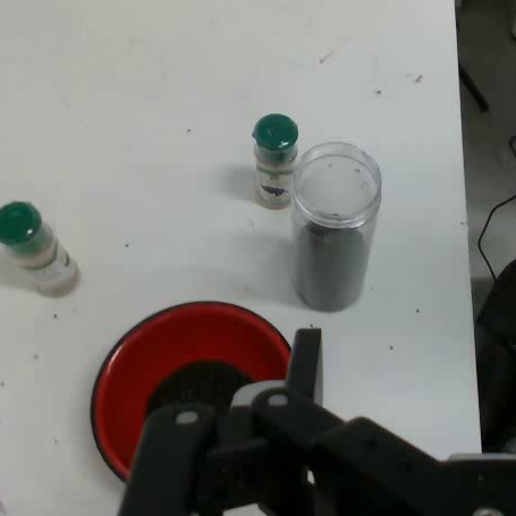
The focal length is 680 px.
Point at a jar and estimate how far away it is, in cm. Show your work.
Pixel: (336, 180)
Edges: (293, 226), (374, 226)
Span in pixels = 374 - 293 = 81 px
Physical span ≈ 6.0 cm
Distance = focal length × physical span / span in pixels = 680 × 6.0 / 81 = 50.4 cm
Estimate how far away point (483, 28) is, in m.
1.495
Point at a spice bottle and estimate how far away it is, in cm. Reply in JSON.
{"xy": [34, 248], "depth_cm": 53.5}
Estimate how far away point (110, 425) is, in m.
0.518
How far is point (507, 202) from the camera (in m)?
1.320
